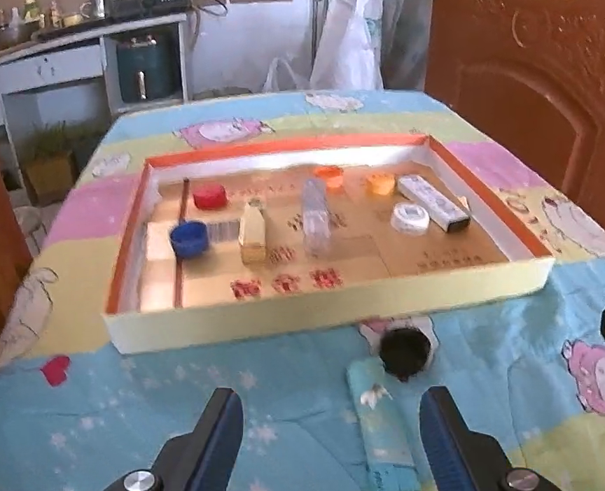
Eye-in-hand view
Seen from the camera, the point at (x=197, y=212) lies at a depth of 37 cm.
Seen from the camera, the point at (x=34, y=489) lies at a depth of 16 cm.
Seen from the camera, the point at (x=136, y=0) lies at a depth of 138 cm.
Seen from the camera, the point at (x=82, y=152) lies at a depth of 172 cm.
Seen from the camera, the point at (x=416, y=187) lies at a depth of 38 cm.
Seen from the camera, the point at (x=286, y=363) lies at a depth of 24 cm.
